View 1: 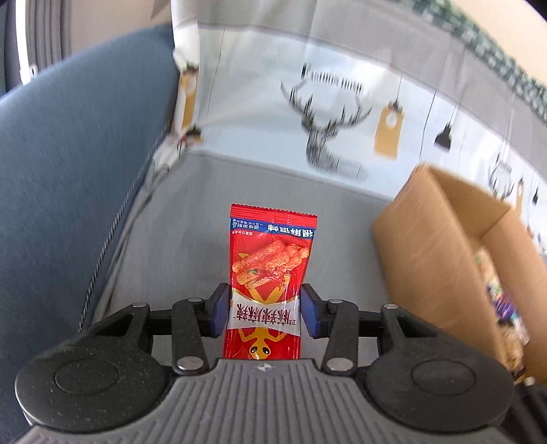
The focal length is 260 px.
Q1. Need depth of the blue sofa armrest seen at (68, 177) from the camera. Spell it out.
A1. one hundred thirty-five millimetres

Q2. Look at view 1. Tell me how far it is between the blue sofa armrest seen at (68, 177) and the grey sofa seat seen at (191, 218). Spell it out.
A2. one hundred sixty-five millimetres

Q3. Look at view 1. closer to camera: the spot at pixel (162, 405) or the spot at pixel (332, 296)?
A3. the spot at pixel (162, 405)

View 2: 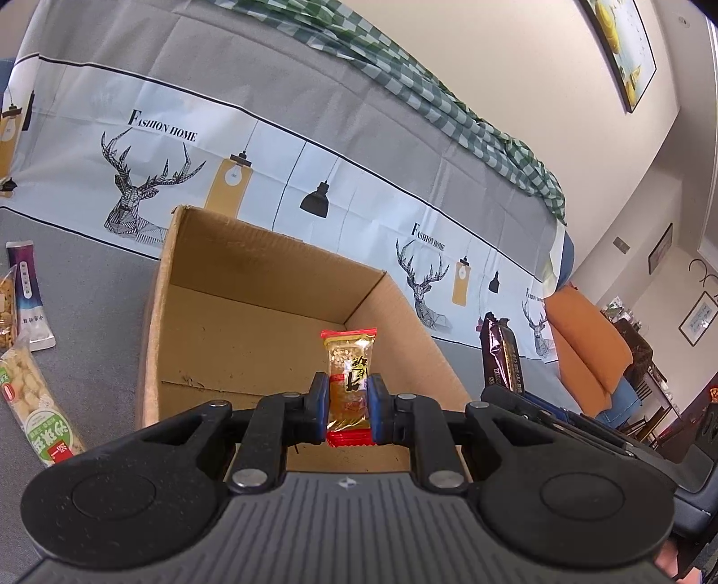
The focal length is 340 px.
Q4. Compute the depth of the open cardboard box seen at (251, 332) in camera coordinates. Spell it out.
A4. three hundred sixty-nine millimetres

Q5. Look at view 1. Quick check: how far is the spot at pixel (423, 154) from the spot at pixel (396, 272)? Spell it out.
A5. three hundred seventy millimetres

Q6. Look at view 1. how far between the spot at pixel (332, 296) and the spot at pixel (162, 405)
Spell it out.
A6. two hundred forty-eight millimetres

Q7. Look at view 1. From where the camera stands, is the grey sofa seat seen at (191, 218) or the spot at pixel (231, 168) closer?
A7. the grey sofa seat seen at (191, 218)

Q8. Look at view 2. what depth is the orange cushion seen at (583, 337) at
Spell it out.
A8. one thousand fifty-nine millimetres

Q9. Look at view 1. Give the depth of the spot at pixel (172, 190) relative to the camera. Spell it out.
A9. three hundred eleven millimetres

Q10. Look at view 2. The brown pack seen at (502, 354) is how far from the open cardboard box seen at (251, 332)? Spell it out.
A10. two hundred sixty-eight millimetres

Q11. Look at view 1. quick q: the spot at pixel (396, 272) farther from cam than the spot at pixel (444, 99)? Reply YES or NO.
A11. NO

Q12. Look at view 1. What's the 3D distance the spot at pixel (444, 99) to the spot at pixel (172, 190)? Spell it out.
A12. six hundred five millimetres

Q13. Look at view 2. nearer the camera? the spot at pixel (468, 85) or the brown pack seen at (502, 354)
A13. the brown pack seen at (502, 354)

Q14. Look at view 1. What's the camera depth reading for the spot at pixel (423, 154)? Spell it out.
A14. four hundred ninety-one millimetres

